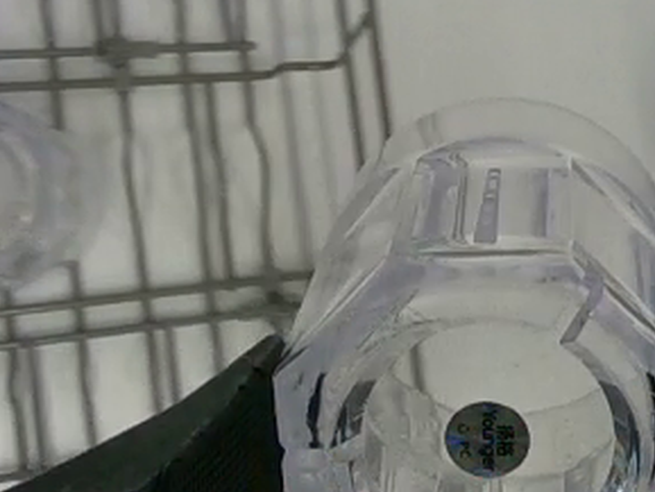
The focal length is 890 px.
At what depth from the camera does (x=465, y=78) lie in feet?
1.545

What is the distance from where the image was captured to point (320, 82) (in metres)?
0.459

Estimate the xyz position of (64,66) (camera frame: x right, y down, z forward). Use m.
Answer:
(-0.119, -0.083, 0.441)

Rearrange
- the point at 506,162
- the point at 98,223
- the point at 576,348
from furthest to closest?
the point at 98,223 > the point at 506,162 > the point at 576,348

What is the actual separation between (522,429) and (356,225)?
0.145 feet

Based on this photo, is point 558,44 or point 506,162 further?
point 558,44

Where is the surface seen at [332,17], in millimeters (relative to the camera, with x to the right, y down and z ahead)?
(3, -118, 464)

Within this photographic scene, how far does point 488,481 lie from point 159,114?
337 millimetres

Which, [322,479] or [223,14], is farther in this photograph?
[223,14]

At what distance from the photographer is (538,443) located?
14.1cm

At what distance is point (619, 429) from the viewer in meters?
0.128

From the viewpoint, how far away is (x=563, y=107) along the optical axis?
0.477 m

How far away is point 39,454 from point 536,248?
1.113ft

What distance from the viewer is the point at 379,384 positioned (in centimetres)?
13.8

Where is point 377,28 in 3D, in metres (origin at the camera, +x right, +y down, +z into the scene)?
(0.027, -0.113, 0.466)

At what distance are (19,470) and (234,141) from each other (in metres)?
0.176

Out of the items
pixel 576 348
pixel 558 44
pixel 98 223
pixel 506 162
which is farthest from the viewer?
pixel 558 44

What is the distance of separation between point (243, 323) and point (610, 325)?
0.329 meters

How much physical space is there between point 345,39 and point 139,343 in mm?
181

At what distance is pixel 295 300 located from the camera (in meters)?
0.443

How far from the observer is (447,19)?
472 millimetres

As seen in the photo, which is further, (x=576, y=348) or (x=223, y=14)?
(x=223, y=14)

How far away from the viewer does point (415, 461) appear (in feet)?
0.469
